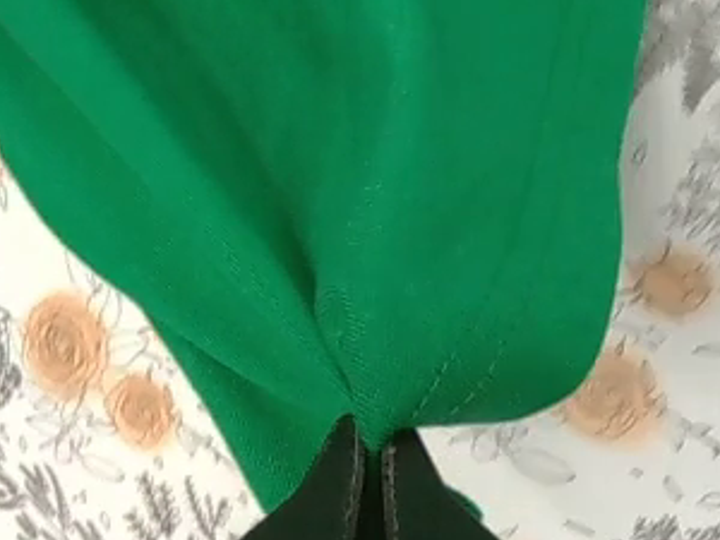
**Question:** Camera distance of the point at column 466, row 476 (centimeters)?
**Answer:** 30.4 centimetres

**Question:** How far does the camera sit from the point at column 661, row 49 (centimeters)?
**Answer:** 27.2 centimetres

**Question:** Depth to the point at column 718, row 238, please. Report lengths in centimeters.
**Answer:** 26.8 centimetres

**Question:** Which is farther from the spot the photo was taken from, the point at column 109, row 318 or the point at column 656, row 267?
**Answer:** the point at column 109, row 318

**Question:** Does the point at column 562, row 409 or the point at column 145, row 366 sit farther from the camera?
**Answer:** the point at column 145, row 366

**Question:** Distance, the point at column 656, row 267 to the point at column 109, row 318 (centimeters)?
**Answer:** 20.0 centimetres

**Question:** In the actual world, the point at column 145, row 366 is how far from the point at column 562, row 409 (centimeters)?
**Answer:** 15.7 centimetres

